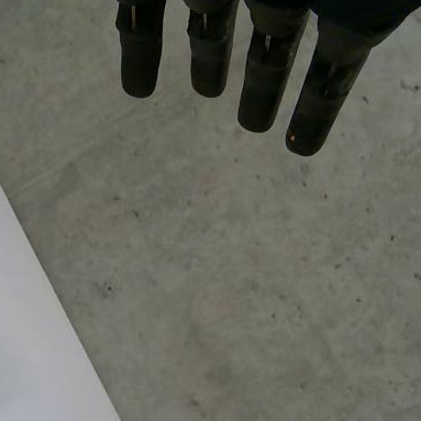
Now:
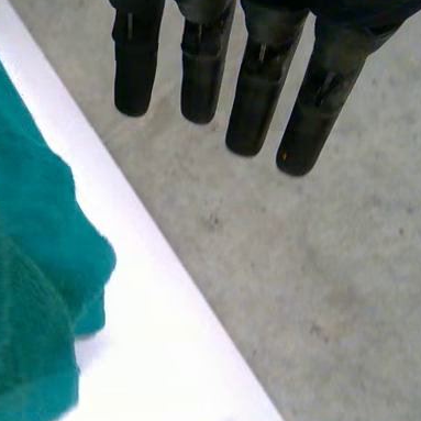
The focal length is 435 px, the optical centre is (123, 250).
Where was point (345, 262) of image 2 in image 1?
[224, 340]
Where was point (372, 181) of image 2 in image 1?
[251, 267]
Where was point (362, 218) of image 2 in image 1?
[241, 300]
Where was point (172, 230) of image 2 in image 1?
[66, 293]
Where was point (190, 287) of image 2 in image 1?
[77, 353]
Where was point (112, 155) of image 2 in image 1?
[16, 212]
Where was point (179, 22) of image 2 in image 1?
[93, 95]
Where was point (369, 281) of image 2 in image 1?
[244, 361]
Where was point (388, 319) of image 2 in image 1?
[258, 398]
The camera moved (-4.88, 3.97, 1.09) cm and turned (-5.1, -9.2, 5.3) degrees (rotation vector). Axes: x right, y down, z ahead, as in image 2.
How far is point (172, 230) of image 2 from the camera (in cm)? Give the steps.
Match in image 1: (66, 293)
Lens distortion: small
Without the rotation = (66, 293) rotated by (5.1, 9.2, -5.3) degrees = (139, 256)
Shift in x = 139 − 172 = -33 px
Pixels from centre = 139 − 123 = 16 px
Depth = (focal length × move right − pixels from centre × move ahead) / shift = (435 × (-4.88) − 16 × 1.09) / (-33) = (-2122.8 − 17.44) / (-33) = -2140.24 / (-33) = 64.9 cm
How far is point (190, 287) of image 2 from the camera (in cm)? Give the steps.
Match in image 1: (77, 353)
Lens distortion: small
Without the rotation = (77, 353) rotated by (5.1, 9.2, -5.3) degrees = (155, 313)
Shift in x = 155 − 190 = -35 px
Pixels from centre = 155 − 123 = 32 px
Depth = (focal length × move right − pixels from centre × move ahead) / shift = (435 × (-4.88) − 32 × 1.09) / (-35) = (-2122.8 − 34.88) / (-35) = -2157.68 / (-35) = 61.6 cm
